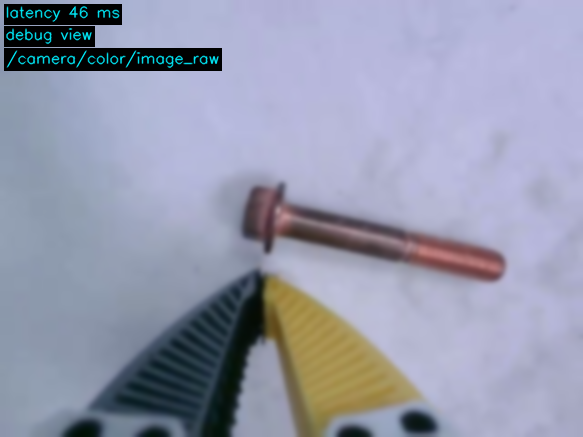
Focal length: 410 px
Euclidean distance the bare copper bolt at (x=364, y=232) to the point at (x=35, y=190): 10.4 cm.
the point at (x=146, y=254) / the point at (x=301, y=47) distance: 7.9 cm.
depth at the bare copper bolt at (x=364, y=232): 12.0 cm.
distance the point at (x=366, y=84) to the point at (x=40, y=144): 10.1 cm.
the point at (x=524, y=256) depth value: 12.3 cm.
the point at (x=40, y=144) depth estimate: 12.8 cm.
